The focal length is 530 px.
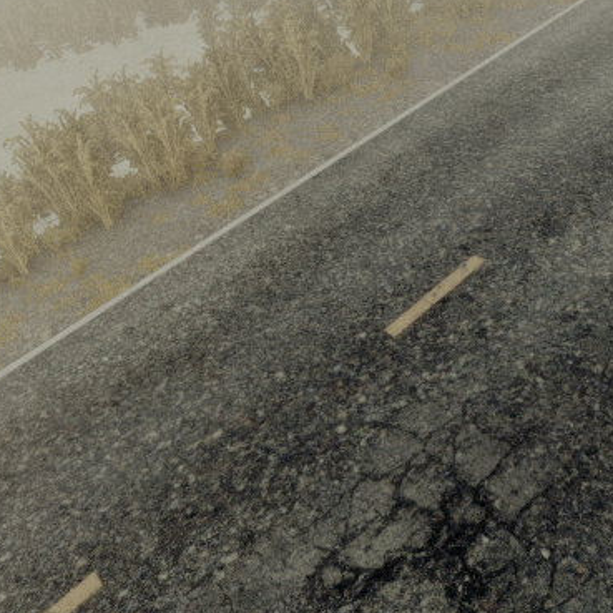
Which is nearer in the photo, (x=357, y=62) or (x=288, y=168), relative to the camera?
(x=288, y=168)

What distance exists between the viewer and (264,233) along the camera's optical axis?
27.9ft

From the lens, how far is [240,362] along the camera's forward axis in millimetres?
6525

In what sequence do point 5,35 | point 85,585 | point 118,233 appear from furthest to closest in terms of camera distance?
point 5,35, point 118,233, point 85,585

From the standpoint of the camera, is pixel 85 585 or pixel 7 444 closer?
pixel 85 585

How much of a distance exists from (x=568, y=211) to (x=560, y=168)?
1096 mm

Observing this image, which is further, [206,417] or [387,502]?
[206,417]

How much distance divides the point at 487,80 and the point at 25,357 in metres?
10.0

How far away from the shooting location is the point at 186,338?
698cm

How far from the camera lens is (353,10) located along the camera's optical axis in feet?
40.7

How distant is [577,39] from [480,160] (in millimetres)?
5049

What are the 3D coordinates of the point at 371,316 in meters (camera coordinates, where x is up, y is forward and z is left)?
(-0.13, 6.81, -0.77)

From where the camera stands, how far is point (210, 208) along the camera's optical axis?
379 inches

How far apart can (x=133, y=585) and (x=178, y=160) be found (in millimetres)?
7496

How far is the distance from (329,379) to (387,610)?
7.92 ft

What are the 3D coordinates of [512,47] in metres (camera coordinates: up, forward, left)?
(5.59, 12.16, -4.36)

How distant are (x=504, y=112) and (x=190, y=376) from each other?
7476 millimetres

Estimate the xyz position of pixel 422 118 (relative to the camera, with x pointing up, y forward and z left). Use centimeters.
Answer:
(355, 1044, -213)

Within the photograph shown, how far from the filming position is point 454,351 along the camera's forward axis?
627 cm

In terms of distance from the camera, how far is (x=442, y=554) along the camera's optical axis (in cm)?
475

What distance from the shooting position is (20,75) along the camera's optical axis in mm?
18591

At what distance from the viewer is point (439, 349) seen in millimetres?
6313

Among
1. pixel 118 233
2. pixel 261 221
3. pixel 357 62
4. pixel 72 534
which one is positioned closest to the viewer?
pixel 72 534
